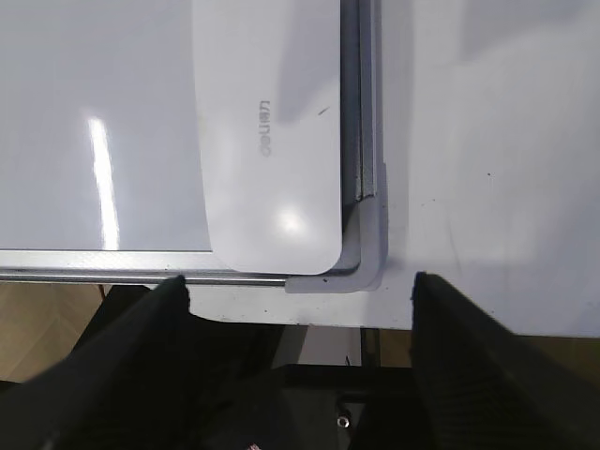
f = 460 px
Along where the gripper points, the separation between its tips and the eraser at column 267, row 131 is 9 centimetres.
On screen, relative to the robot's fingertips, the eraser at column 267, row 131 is higher.
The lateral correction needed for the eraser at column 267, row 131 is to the left.
